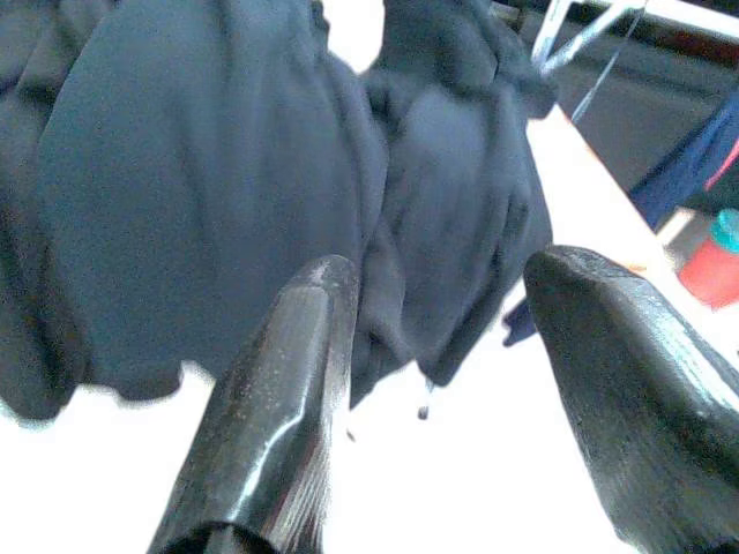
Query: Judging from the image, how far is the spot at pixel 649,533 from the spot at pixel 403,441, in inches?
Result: Estimated: 36.9in.
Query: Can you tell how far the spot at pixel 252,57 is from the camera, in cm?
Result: The depth is 20.0cm.
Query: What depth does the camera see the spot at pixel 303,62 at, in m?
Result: 0.210m or so.
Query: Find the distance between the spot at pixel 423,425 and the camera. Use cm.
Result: Maybe 98.1cm.
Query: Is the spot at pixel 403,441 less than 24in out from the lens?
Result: No
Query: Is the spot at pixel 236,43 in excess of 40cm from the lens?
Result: No
